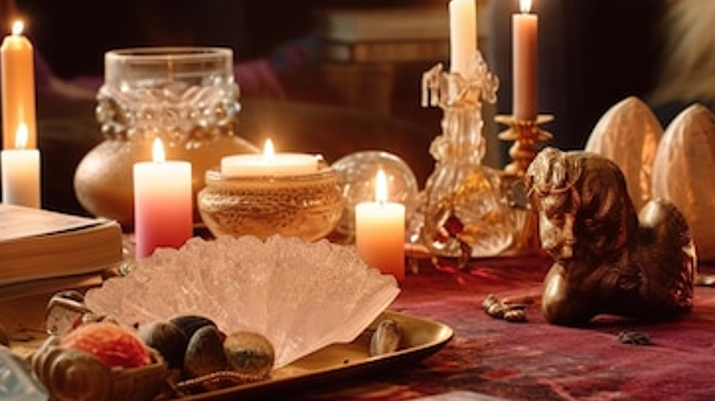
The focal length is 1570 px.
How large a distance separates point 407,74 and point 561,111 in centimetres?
93

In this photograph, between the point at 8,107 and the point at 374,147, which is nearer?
the point at 8,107

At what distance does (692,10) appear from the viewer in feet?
8.51

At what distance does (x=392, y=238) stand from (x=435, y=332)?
0.92 feet

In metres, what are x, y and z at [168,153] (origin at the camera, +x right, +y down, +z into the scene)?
(-0.17, -0.04, 1.42)

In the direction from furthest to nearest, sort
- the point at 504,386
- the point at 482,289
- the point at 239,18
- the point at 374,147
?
the point at 239,18 → the point at 374,147 → the point at 482,289 → the point at 504,386

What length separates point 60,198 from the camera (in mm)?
2116

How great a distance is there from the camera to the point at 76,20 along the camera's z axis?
9.04 feet

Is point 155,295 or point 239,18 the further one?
point 239,18

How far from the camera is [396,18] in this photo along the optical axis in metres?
3.36

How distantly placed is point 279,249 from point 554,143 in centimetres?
167

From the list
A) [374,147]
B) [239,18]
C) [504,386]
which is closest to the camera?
[504,386]

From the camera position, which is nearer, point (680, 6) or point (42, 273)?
point (42, 273)

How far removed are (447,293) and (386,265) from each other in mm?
60

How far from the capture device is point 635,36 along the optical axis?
2.63 m

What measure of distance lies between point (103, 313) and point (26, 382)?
7.4 inches

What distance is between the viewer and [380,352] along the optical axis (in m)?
0.88

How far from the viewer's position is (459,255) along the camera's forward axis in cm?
126

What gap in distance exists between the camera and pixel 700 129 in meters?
1.25

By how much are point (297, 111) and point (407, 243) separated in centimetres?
122

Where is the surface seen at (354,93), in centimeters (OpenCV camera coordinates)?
(-1, -22, 326)

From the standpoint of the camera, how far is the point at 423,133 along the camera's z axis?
8.45ft

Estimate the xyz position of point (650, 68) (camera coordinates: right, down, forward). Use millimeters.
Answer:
(488, -220, 2642)
